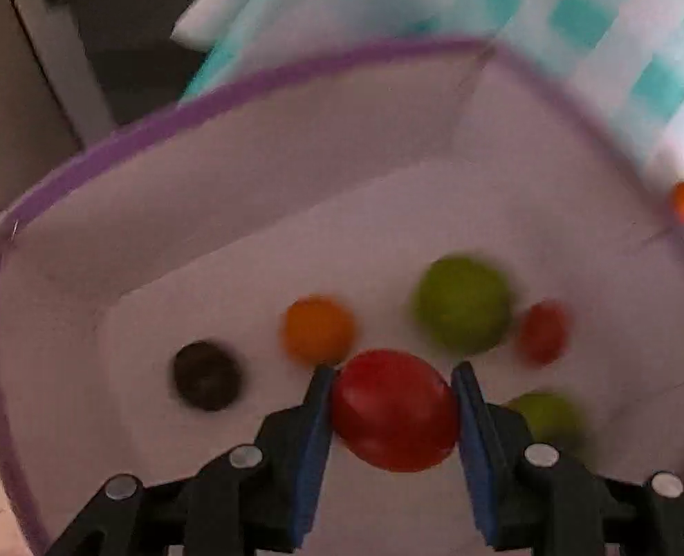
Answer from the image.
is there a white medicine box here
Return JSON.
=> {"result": false}
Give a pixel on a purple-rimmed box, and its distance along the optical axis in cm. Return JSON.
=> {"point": [232, 108], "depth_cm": 18.9}
